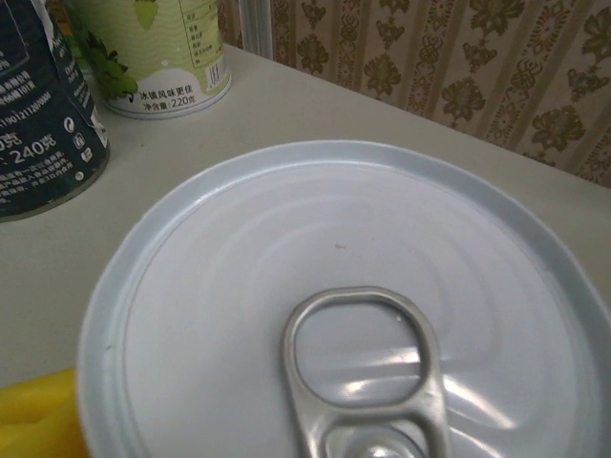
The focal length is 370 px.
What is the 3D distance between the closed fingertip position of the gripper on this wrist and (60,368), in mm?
75

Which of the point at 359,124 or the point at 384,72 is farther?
the point at 384,72

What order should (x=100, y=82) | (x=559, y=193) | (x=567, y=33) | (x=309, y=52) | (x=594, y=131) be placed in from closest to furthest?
(x=559, y=193) < (x=100, y=82) < (x=567, y=33) < (x=594, y=131) < (x=309, y=52)

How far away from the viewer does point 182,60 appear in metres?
0.18

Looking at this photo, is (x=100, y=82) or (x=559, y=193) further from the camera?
(x=100, y=82)

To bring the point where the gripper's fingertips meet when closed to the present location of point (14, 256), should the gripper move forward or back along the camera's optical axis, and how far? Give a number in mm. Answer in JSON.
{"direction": "forward", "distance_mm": 40}

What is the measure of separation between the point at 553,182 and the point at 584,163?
19.22 inches

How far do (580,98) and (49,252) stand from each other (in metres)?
0.62

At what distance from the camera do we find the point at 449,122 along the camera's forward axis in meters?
0.62

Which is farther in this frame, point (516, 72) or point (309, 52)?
point (309, 52)

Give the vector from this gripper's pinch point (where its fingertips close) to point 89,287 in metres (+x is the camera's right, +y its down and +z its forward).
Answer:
(-0.077, -0.015, 0.032)

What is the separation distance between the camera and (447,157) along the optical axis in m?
0.18

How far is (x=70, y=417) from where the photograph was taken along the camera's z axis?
0.06m

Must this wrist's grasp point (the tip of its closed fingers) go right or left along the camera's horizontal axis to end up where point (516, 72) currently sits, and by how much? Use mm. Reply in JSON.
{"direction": "right", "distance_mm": 290}

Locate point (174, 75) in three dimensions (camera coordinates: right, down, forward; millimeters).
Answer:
(-66, -75, 181)

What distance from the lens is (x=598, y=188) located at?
0.538ft

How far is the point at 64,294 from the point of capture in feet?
0.41

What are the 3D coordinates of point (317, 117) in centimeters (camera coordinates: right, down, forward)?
(0.5, -5.9, 19.8)

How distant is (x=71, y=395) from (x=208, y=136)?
13.8cm

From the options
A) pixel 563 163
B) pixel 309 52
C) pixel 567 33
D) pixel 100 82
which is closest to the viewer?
pixel 100 82

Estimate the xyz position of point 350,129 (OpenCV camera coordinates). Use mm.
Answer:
(22, -51, 191)

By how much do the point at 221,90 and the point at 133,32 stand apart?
0.05 metres

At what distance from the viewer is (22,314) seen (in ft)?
0.39

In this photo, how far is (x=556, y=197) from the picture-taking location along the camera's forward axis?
16.0 centimetres

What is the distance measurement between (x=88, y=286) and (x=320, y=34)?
64.4 cm

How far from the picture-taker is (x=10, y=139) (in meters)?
0.12

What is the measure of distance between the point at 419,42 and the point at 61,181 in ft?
1.86
